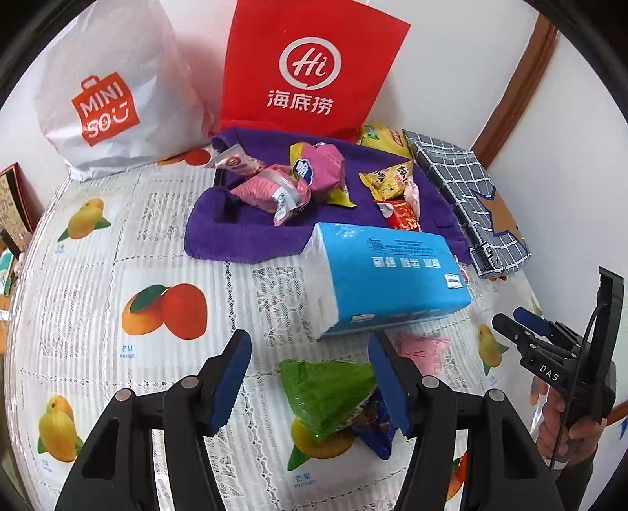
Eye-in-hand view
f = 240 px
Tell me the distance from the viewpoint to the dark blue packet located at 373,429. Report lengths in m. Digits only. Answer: 0.154
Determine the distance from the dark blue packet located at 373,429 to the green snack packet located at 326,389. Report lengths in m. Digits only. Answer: 0.061
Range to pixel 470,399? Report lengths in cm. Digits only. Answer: 6.4
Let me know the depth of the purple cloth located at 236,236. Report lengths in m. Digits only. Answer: 0.200
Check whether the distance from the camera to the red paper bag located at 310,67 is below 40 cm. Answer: yes
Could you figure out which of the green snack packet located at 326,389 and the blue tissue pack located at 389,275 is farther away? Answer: blue tissue pack
